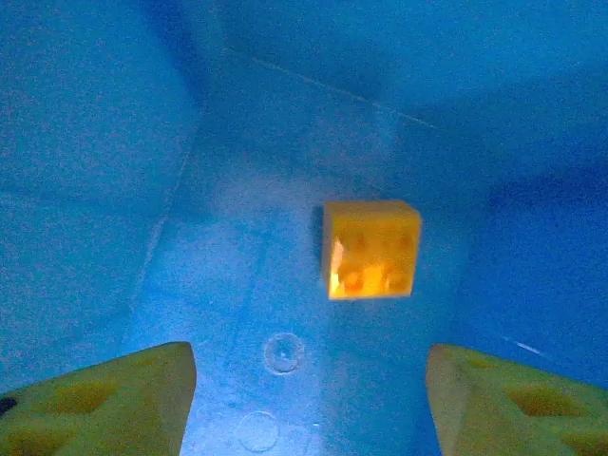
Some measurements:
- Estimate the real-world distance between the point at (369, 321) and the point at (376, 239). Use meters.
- about 0.042m
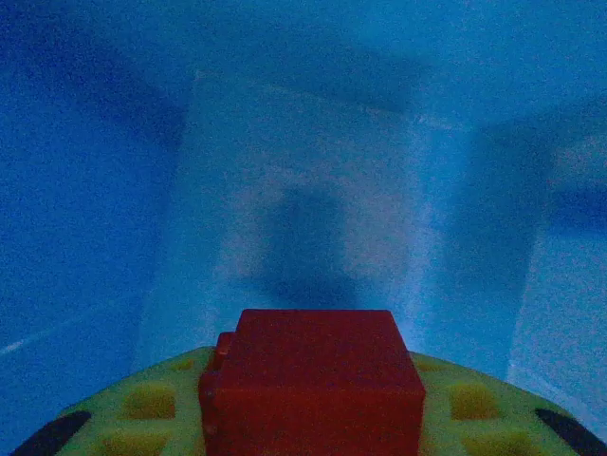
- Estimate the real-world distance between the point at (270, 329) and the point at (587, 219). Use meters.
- about 0.096m
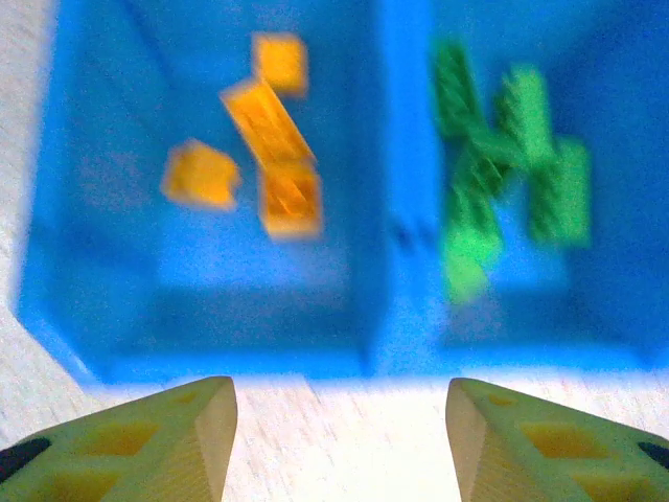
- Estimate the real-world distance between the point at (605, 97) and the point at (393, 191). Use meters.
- about 0.178m
